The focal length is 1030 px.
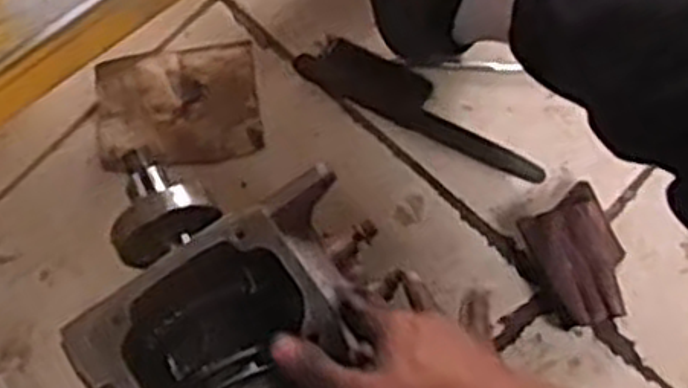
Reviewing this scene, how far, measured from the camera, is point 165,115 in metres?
0.92

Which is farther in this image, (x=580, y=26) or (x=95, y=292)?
(x=95, y=292)

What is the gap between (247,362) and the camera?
27.29 inches

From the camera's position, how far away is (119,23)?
80.8cm

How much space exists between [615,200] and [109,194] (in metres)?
0.44

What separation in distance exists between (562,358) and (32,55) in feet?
1.57

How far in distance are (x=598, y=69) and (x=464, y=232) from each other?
229mm

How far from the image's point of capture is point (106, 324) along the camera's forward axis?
0.67 meters

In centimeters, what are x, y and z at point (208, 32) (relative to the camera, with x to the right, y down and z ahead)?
(-12.3, -14.7, 95.1)

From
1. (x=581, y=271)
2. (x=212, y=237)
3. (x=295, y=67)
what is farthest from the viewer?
(x=295, y=67)

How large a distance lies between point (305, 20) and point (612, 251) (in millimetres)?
343

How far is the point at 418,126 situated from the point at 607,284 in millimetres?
211

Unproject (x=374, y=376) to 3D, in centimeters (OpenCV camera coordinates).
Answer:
(1.7, 10.1, 57.2)

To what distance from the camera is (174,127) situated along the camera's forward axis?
0.92 meters

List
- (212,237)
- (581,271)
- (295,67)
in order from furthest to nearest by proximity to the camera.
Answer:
1. (295,67)
2. (581,271)
3. (212,237)

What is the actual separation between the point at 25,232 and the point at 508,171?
41.9 cm

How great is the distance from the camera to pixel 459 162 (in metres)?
0.89

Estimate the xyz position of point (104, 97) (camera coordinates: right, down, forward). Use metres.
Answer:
(-0.209, -0.085, 0.924)

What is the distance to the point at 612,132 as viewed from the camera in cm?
71.9

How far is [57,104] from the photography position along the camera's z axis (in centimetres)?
92.4

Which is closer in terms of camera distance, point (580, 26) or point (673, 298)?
point (580, 26)

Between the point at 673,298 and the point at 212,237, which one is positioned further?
the point at 673,298

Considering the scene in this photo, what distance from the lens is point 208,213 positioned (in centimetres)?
75.5
